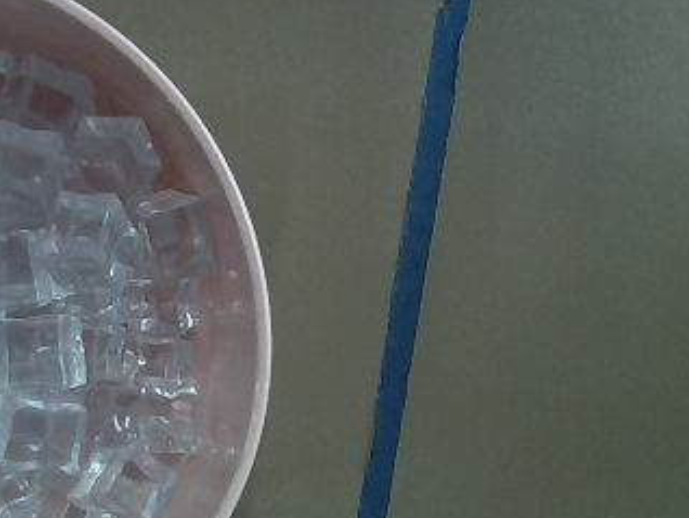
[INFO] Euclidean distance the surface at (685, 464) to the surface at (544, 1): 16.5 centimeters
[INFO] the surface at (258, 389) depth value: 25.4 centimeters
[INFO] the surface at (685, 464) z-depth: 36.1 centimeters
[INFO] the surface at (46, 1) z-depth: 24.9 centimeters
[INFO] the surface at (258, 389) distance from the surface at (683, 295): 17.1 centimeters
